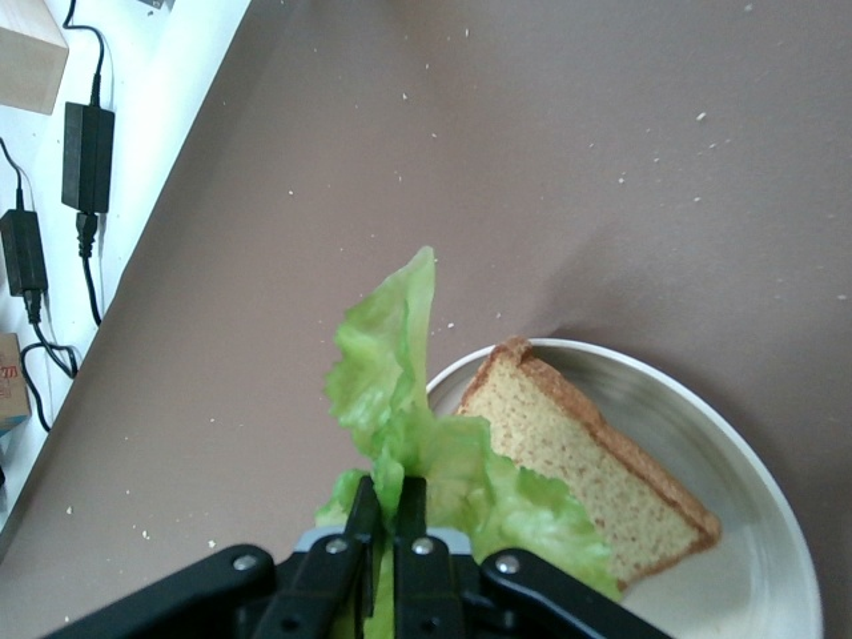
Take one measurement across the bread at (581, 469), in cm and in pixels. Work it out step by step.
Real span ~ 11.1 cm
Opposite edges: (478, 370), (677, 561)
Apparent span = sqrt((677 - 478)**2 + (561 - 370)**2) = 276 px
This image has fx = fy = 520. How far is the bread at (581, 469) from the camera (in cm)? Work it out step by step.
Distance from the camera = focal length * real span / apparent span = 520 * 11.1 / 276 = 20.9 cm
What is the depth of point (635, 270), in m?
0.231
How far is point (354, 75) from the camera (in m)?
0.326
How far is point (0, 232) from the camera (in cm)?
69.0
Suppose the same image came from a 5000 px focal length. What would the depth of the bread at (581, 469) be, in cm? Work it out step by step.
Distance from the camera = focal length * real span / apparent span = 5000 * 11.1 / 276 = 201.1 cm
